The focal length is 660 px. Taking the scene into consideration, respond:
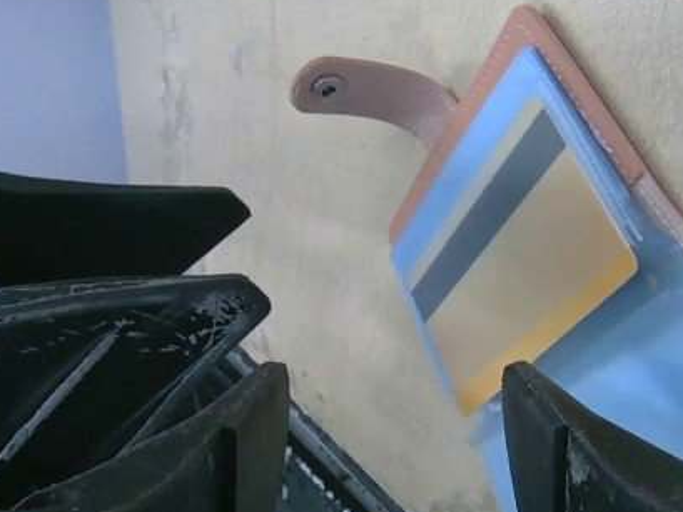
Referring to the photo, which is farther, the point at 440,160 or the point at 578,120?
the point at 440,160

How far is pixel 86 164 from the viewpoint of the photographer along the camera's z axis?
688mm

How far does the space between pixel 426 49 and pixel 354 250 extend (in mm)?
93

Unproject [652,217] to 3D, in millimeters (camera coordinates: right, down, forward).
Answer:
(69, -9, 142)

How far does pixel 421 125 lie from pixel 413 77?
0.02 m

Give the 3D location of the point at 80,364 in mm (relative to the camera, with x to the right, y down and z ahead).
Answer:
(-60, 26, 156)

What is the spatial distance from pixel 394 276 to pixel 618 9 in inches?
5.09

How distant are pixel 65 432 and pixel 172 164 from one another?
15.06 inches

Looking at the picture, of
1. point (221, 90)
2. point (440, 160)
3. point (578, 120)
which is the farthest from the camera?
point (221, 90)

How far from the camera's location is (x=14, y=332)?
150mm

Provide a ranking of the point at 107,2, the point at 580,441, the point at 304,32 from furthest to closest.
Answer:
the point at 107,2
the point at 304,32
the point at 580,441

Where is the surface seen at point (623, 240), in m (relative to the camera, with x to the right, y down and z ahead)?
(0.062, -0.003, 0.140)

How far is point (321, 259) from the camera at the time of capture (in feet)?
1.02

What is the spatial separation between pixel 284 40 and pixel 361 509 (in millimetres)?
224

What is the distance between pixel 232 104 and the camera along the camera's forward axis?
1.272 feet

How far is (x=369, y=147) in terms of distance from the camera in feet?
0.85

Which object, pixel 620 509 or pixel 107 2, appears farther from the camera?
pixel 107 2

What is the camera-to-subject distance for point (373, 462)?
0.29 m

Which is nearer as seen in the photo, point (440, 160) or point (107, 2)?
point (440, 160)

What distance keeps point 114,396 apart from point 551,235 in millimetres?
114

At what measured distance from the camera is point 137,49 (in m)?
0.57

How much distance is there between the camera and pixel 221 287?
0.16 meters

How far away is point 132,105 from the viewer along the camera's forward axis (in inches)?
24.34
